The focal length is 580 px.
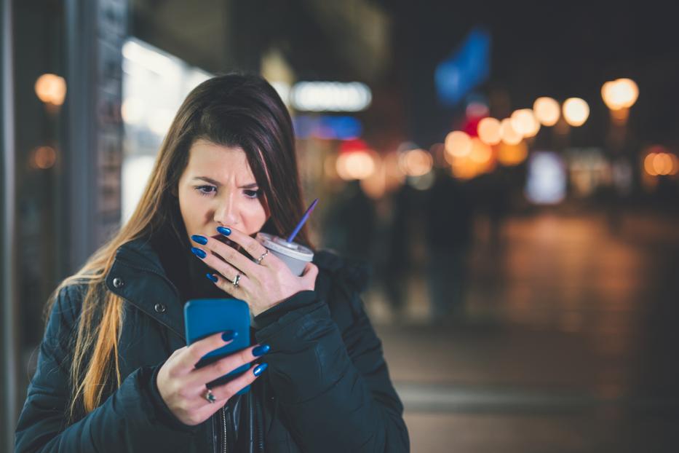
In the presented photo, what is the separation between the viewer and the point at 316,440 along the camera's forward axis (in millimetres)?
1396

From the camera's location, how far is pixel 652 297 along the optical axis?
929 centimetres

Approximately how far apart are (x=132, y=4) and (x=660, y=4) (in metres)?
10.4

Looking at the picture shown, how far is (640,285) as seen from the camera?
10.5 m

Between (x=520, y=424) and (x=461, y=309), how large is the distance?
3891mm

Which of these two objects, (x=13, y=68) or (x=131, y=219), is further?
(x=13, y=68)

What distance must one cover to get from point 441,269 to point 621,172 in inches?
593

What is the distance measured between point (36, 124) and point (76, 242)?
146 inches

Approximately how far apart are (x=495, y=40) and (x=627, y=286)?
16815 millimetres

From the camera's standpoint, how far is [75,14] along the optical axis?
120 inches

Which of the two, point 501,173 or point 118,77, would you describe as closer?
point 118,77

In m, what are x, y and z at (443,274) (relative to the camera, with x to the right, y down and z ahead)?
(1.46, 0.67, 8.16)

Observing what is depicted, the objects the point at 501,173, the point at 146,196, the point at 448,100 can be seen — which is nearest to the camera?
the point at 146,196

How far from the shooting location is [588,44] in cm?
1738

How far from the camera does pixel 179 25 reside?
5.92 meters

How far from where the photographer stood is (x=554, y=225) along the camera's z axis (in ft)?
76.7

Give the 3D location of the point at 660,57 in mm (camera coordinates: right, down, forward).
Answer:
(8634, -4532, 15625)

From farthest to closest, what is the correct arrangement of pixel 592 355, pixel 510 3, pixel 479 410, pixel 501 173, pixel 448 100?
pixel 448 100 → pixel 501 173 → pixel 510 3 → pixel 592 355 → pixel 479 410

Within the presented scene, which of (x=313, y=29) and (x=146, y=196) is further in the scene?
(x=313, y=29)

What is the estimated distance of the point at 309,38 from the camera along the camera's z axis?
10.3 metres

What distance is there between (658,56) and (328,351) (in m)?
16.6

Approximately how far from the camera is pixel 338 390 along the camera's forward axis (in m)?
1.37

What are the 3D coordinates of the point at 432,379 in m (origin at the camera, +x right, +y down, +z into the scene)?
(0.90, 1.48, 5.61)
